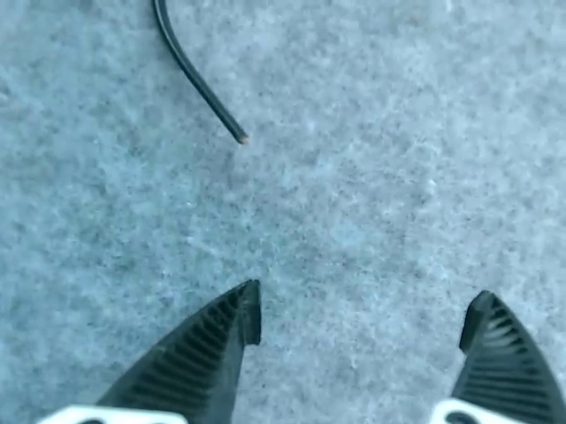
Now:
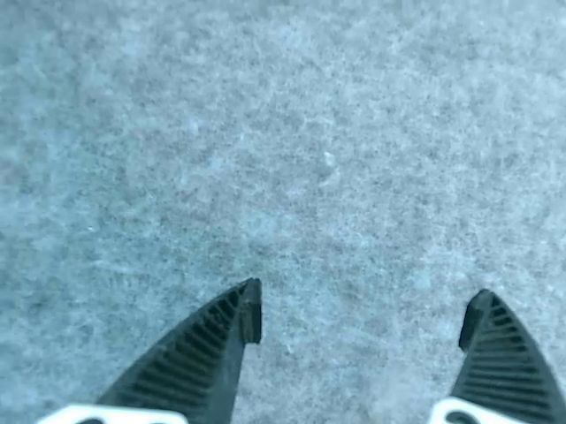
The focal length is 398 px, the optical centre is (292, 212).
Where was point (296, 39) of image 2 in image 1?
[420, 62]
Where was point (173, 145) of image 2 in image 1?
[283, 140]
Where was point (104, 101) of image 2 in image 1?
[226, 83]
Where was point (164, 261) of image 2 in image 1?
[252, 251]
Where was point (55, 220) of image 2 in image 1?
[157, 188]
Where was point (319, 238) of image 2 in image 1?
[405, 262]
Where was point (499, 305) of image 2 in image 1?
on the gripper
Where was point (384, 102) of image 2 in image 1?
[493, 142]
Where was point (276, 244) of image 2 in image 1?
[361, 259]
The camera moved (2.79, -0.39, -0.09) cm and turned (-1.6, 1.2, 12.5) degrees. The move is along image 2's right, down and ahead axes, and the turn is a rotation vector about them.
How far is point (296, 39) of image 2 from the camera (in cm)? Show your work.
Same point in image 1: (420, 62)
Lens distortion: small
Without the rotation = (420, 62) rotated by (1.6, -1.2, -12.5) degrees = (376, 27)
Parallax in x = 376 - 296 = 80 px
Pixels from centre = 376 - 292 = 84 px
Depth = (focal length × move right - pixels from centre × move ahead) / parallax = (398 × 2.79 - 84 × (-0.09)) / 80 = (1110.42 - (-7.56)) / 80 = 1117.98 / 80 = 14.0 cm
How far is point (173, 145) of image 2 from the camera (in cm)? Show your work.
Same point in image 1: (283, 140)
Lens distortion: small
Without the rotation = (283, 140) rotated by (1.6, -1.2, -12.5) degrees = (258, 133)
Parallax in x = 258 - 173 = 85 px
Pixels from centre = 258 - 292 = -34 px
Depth = (focal length × move right - pixels from centre × move ahead) / parallax = (398 × 2.79 - (-34) × (-0.09)) / 85 = (1110.42 - 3.06) / 85 = 1107.36 / 85 = 13.0 cm
